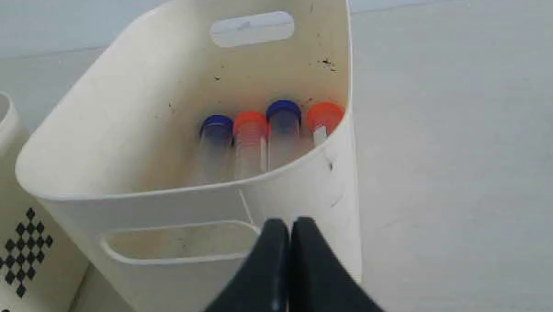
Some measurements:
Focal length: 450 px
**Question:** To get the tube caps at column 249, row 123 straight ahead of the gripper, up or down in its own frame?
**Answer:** Move down.

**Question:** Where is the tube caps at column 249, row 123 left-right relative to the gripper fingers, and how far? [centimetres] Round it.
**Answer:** I'd say 4 centimetres left.

